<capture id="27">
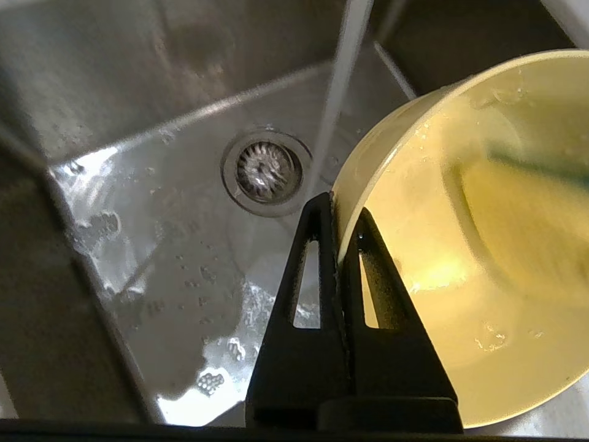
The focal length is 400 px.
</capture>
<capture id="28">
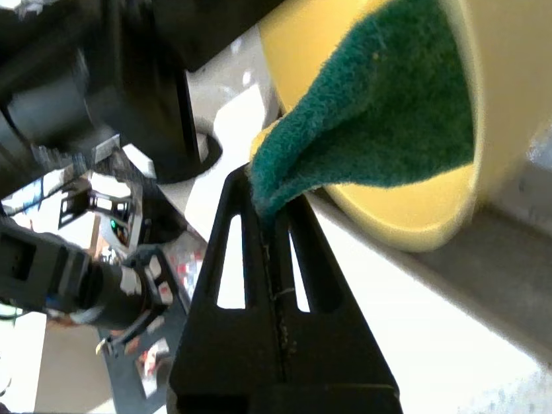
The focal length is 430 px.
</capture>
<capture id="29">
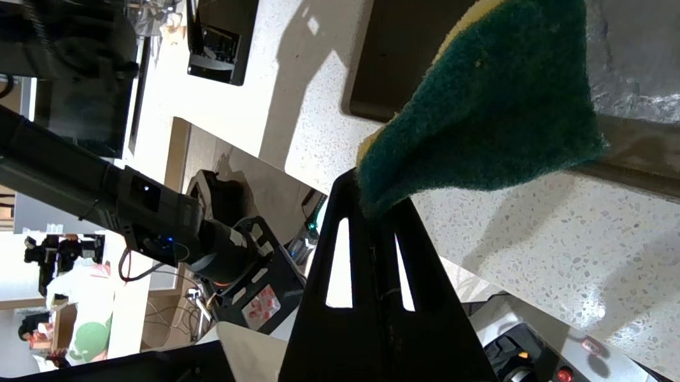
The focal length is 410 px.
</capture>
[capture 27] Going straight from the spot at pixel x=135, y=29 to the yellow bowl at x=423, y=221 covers 30.3 centimetres.
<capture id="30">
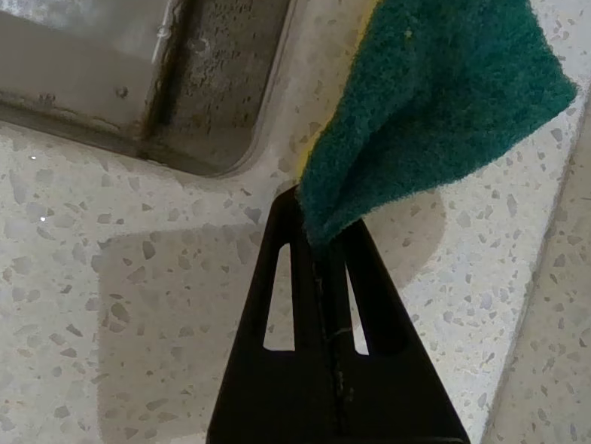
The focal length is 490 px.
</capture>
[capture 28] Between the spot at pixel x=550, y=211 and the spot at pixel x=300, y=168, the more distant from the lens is the spot at pixel x=550, y=211.
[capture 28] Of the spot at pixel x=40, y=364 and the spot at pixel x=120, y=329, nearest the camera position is the spot at pixel x=120, y=329.
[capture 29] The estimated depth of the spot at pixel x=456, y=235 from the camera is 35.8 centimetres.
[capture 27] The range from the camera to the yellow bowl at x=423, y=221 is 17.8 centimetres.
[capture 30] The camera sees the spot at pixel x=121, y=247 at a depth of 11.2 centimetres.
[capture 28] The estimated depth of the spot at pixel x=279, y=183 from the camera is 10.2 centimetres.
